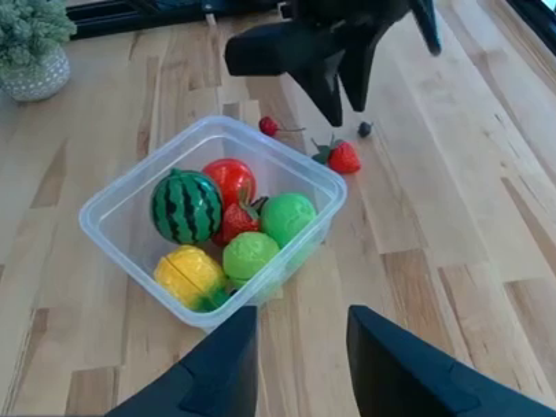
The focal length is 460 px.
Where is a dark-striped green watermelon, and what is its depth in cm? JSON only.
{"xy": [186, 198], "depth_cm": 37.2}
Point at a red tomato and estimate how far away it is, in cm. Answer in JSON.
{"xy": [228, 172], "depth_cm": 39.7}
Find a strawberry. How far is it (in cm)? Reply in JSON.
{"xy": [335, 155], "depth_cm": 45.8}
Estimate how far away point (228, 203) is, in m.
0.392
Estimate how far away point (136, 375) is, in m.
0.358
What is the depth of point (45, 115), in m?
0.595
